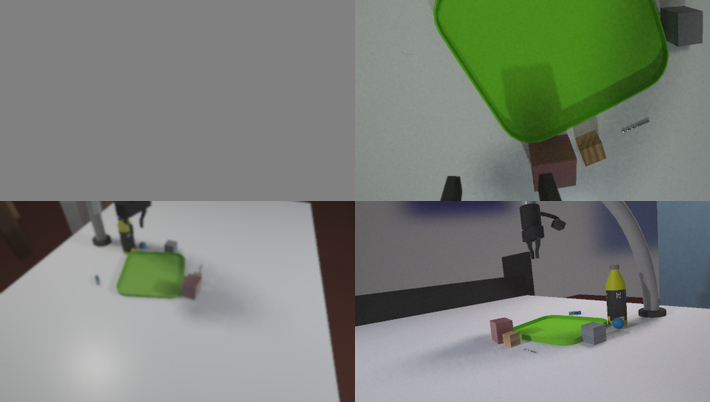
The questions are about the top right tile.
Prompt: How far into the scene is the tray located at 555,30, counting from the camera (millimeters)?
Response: 338 millimeters or so.

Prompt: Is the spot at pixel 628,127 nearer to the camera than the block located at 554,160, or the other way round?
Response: The block located at 554,160, I think.

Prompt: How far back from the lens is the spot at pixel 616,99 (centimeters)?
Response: Its depth is about 39.0 centimeters.

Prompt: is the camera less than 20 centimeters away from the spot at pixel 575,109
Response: No

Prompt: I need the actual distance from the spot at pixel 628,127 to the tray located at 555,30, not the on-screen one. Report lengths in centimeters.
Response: That's roughly 20.8 centimeters.

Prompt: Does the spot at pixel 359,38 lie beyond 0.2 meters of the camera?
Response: Yes

